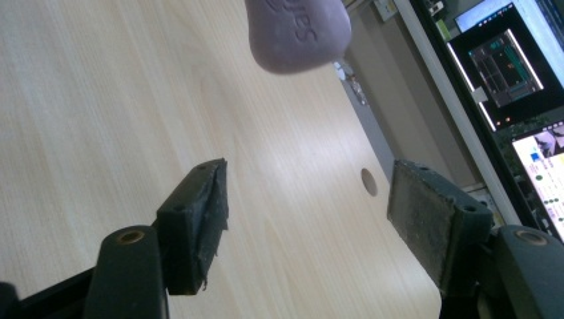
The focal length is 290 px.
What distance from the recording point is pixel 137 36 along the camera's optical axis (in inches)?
9.65

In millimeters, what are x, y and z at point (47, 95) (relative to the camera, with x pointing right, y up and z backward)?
(-145, 40, -178)

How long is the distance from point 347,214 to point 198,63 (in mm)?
269

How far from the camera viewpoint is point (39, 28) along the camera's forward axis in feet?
0.620

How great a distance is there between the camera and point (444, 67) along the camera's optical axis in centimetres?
115.1

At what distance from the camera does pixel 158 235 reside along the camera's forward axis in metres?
0.068

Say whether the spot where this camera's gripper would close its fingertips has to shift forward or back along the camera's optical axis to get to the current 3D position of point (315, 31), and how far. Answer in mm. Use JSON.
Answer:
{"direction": "forward", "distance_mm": 21}

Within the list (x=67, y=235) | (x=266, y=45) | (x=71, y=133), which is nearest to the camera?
(x=266, y=45)

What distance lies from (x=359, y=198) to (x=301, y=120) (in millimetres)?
154

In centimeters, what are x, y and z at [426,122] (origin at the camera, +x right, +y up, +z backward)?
(86.4, 21.7, -172.0)

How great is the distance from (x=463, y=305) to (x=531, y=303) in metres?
0.027

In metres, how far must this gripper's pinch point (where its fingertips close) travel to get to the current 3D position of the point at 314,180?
0.259

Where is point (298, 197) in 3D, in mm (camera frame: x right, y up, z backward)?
(19, -43, -330)

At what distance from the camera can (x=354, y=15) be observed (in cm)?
179.2

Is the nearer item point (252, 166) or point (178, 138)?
point (178, 138)

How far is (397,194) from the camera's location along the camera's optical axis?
9.8 centimetres

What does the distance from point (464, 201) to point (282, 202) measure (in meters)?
0.242

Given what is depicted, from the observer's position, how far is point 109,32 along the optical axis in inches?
8.91

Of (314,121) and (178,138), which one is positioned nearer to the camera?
(178,138)

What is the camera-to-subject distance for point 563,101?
1.450 m

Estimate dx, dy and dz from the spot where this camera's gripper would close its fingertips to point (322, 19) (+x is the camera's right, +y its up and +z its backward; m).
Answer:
(0.010, 0.071, -0.020)

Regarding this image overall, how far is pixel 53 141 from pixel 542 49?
2076mm

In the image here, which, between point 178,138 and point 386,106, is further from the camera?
point 386,106

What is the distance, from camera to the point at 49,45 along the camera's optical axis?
0.622 ft

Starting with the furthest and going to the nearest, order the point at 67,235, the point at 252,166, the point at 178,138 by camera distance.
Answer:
the point at 252,166 > the point at 178,138 > the point at 67,235

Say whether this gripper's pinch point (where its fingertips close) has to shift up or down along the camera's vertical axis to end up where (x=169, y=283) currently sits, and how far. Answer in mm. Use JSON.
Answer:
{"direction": "down", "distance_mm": 24}

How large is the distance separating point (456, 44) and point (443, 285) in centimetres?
196.3
